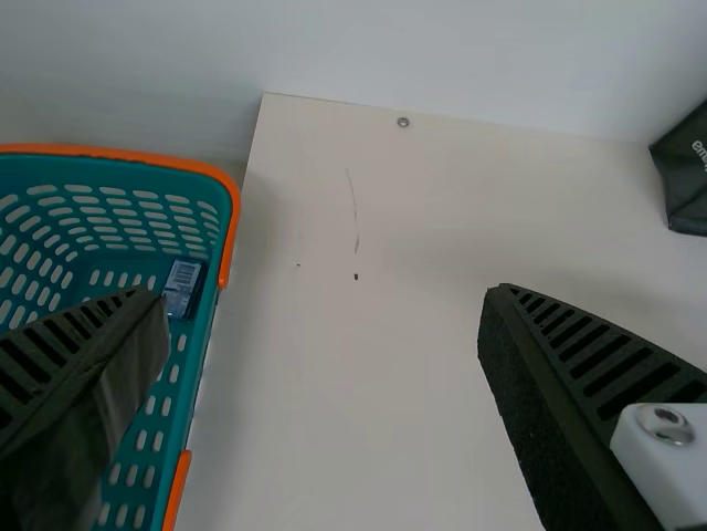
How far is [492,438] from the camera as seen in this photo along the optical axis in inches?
14.73

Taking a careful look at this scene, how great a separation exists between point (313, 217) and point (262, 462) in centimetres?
23.5

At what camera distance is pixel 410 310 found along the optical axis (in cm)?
41.7

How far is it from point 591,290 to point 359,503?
1.018 feet

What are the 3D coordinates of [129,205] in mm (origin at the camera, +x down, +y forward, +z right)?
(-58, 465, -243)

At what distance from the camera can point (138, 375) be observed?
0.10 m

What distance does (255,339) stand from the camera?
39.1cm

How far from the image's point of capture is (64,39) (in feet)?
1.54

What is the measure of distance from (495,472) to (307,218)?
29.3 cm

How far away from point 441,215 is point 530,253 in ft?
0.34

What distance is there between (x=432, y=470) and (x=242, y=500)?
0.16 meters

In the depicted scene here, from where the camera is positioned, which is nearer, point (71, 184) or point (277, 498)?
point (277, 498)

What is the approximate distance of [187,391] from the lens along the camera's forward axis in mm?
323

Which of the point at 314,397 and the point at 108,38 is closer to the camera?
the point at 314,397

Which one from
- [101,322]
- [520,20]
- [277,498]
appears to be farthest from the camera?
[520,20]

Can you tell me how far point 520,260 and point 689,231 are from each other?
21.0cm

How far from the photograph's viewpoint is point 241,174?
2.023 ft

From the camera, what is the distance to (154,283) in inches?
21.67

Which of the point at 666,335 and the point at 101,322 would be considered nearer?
the point at 101,322

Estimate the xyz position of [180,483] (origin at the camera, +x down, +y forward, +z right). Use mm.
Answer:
(151, 287, -116)

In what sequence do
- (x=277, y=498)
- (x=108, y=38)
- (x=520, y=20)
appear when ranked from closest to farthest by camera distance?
(x=277, y=498), (x=520, y=20), (x=108, y=38)

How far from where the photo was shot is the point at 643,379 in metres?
0.07

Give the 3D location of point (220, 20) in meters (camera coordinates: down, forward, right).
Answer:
(-0.244, 0.439, -0.137)
